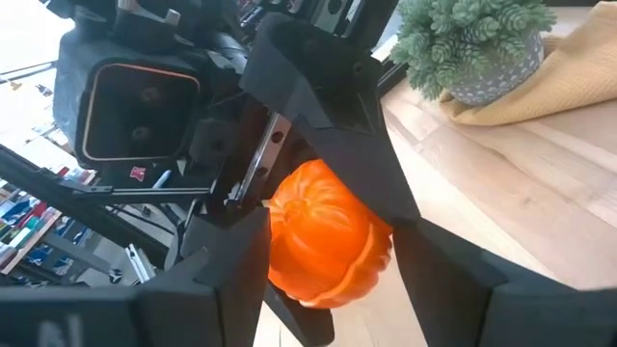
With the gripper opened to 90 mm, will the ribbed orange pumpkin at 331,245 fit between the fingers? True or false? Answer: True.
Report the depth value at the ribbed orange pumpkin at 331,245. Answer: About 102 mm.
